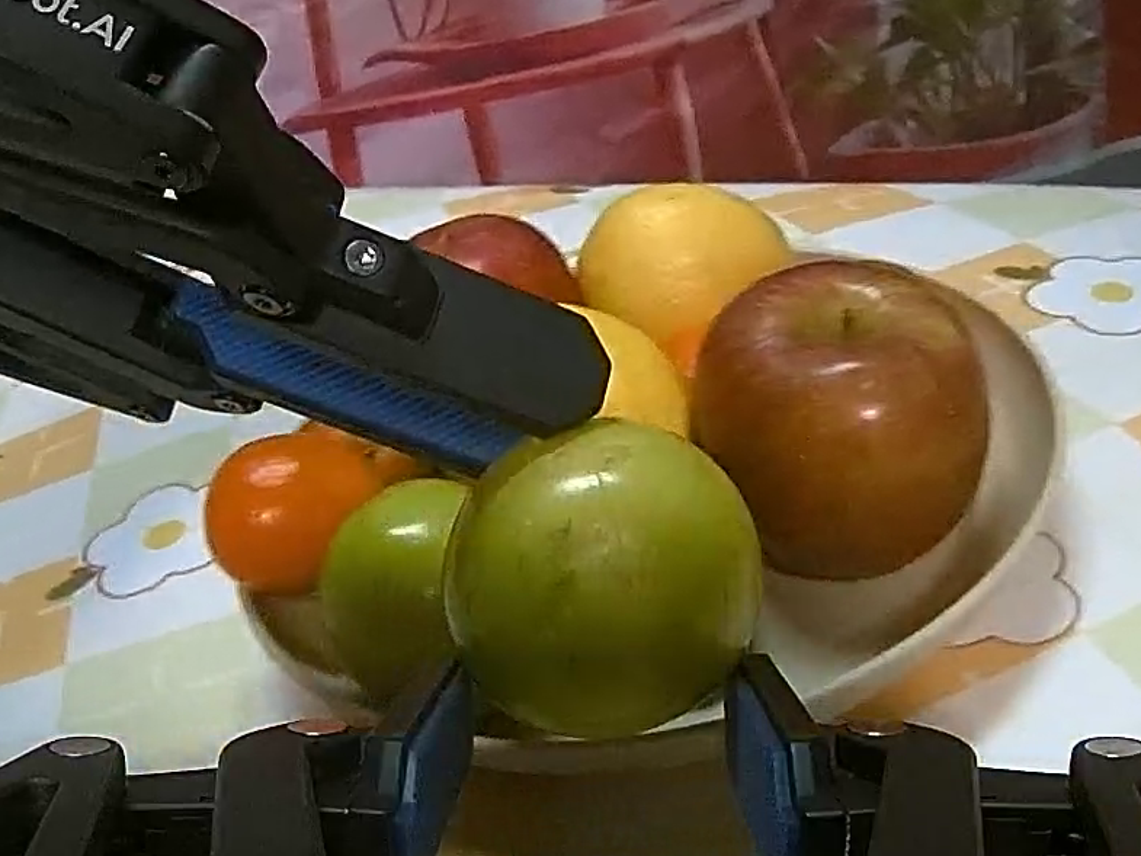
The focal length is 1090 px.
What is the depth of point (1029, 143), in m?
1.09
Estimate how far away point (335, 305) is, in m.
0.14
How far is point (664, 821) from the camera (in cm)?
18.7
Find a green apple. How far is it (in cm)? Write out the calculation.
Pixel: (603, 564)
Opposite edges: (452, 636), (753, 527)
Apparent size = sqrt((753 - 452)^2 + (636 - 527)^2) = 320 px
Real size: about 3.9 cm
Depth = focal length * real size / apparent size = 1090 * 3.9 / 320 = 13.3 cm
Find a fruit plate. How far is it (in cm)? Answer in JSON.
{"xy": [837, 637], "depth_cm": 21.3}
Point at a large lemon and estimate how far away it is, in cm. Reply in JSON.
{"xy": [667, 256], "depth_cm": 27.4}
